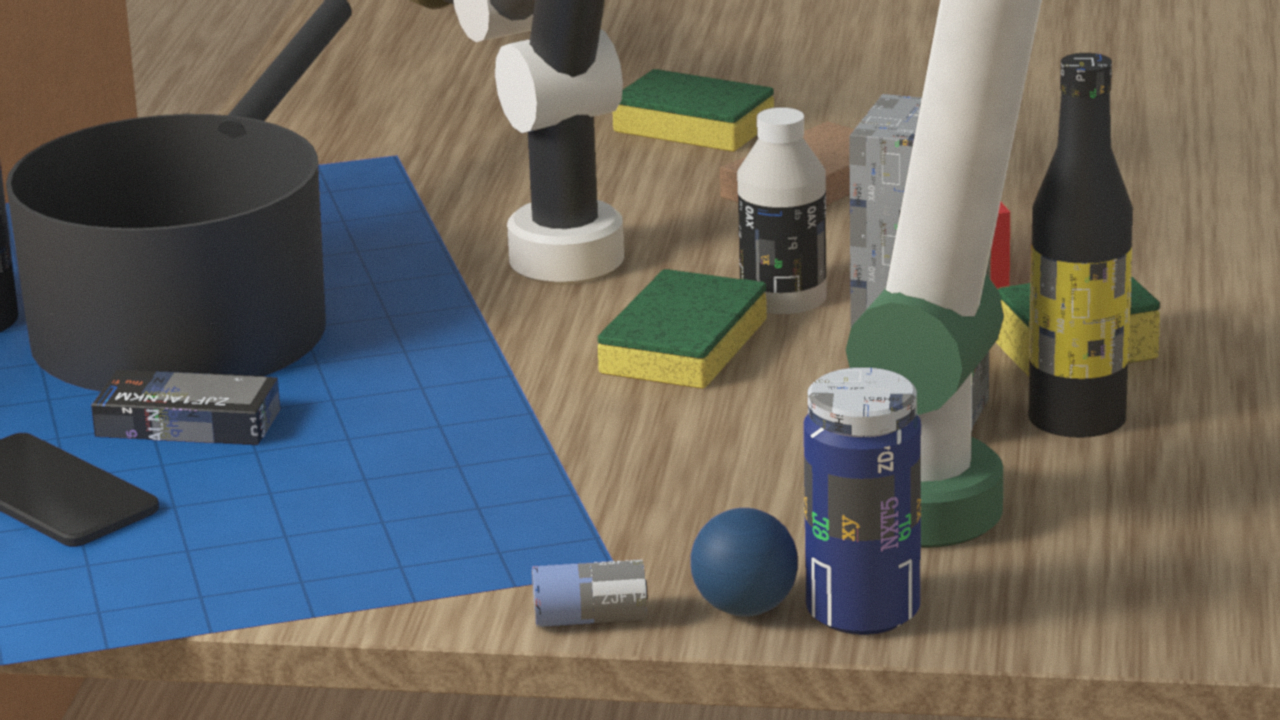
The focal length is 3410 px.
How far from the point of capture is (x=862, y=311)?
6.695ft

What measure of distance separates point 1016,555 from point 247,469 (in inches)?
18.51

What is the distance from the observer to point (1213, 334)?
86.34 inches

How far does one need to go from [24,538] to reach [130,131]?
1.282 ft

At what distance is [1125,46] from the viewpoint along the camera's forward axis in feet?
8.799

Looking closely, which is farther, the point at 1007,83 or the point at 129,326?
the point at 129,326

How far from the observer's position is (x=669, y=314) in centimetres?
218.2

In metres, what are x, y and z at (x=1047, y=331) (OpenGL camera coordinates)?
(0.244, 0.017, -2.045)

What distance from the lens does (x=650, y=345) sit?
2143 mm

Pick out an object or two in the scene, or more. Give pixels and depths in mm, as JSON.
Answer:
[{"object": "jar", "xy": [862, 501], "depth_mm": 1816}]

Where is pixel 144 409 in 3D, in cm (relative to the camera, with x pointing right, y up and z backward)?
(-30.4, -3.0, -209.2)

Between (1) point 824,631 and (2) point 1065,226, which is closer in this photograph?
(1) point 824,631

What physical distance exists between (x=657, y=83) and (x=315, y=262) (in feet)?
1.458

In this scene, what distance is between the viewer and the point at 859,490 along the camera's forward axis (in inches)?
71.40

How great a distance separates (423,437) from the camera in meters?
2.093

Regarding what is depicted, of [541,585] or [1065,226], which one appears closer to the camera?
[541,585]

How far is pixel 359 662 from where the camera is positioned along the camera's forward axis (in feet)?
6.135

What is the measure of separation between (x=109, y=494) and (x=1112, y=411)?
603 millimetres
